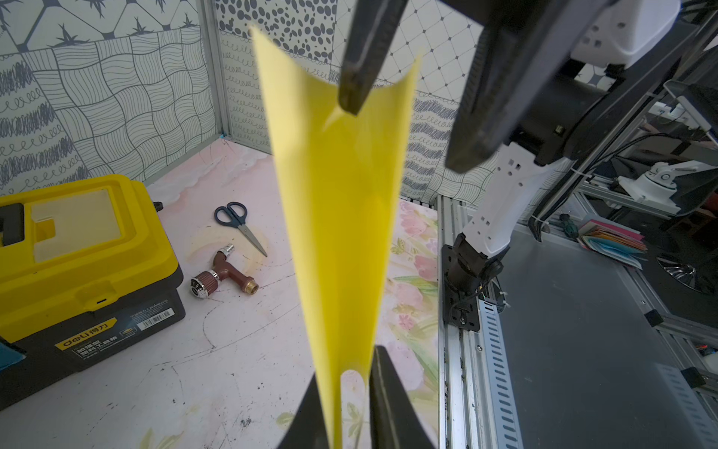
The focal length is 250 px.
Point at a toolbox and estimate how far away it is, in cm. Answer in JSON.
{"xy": [91, 273], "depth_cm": 26.7}
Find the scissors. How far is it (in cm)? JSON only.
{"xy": [238, 220], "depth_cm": 56.7}
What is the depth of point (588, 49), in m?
0.23
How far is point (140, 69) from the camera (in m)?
0.55
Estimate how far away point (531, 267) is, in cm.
65.5
